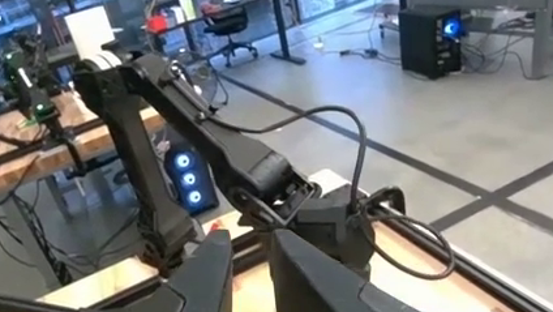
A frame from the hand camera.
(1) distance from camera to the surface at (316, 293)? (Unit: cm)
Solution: 8 centimeters
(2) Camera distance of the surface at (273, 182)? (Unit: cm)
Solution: 48 centimeters
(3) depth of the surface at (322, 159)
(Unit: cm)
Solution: 283 centimeters
